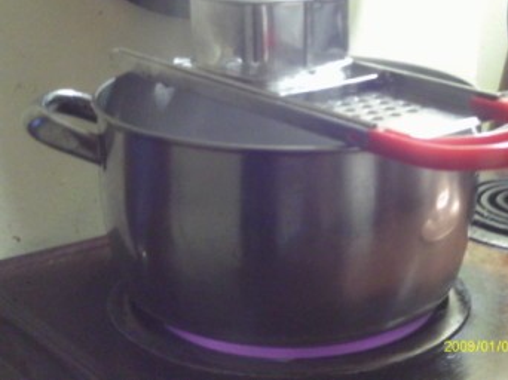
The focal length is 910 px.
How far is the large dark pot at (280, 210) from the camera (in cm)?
51.2
